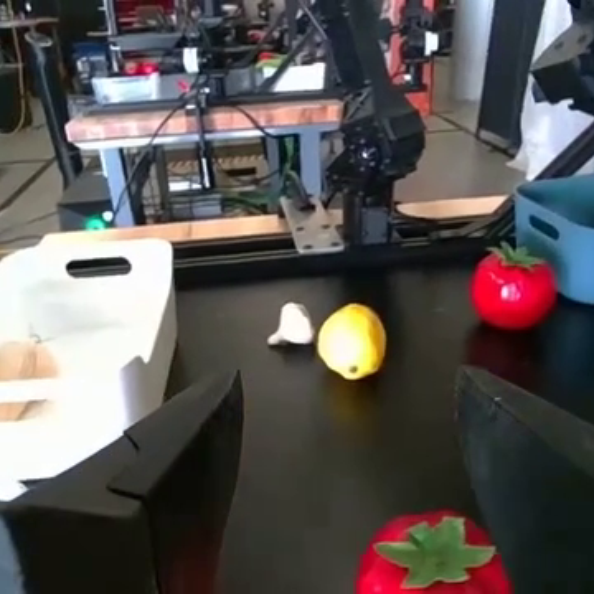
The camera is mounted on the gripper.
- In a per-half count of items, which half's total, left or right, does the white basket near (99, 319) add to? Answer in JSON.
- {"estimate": "left"}
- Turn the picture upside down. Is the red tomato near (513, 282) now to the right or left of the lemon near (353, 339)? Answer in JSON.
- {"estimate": "left"}
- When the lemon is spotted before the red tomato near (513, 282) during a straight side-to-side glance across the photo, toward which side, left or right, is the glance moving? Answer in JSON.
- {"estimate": "right"}
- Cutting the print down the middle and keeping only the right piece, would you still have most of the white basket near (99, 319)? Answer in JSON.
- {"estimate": "no"}
